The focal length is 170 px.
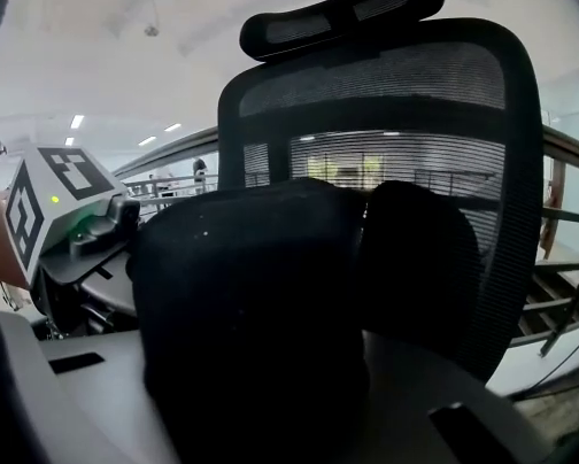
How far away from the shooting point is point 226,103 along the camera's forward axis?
0.974 feet

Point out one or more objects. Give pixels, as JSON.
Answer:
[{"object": "black bag", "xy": [253, 323]}, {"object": "mesh backrest", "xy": [392, 82]}]

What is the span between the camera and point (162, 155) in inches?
21.74

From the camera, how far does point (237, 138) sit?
0.304 m

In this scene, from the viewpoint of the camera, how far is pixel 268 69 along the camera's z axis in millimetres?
252

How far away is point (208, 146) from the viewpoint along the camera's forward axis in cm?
48.1

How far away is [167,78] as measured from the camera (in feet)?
7.230

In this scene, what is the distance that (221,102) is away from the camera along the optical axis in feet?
0.984
